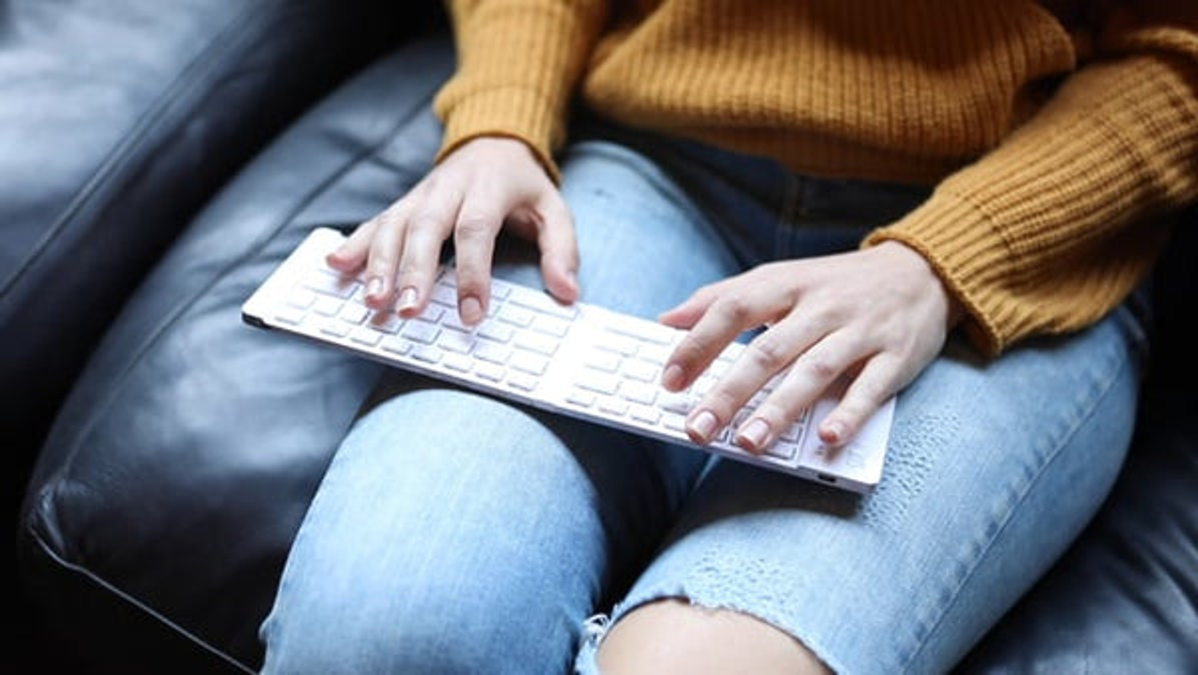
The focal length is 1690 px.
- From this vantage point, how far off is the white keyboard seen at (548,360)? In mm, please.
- ~710 millimeters
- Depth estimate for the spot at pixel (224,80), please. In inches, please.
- ~33.5 inches
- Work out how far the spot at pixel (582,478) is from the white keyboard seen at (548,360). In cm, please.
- ~5.2 centimeters
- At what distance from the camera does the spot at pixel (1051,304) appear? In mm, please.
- ~744 millimeters
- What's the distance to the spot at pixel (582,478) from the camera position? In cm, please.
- ~70.0 centimeters
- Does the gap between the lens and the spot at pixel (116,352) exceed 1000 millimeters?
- no
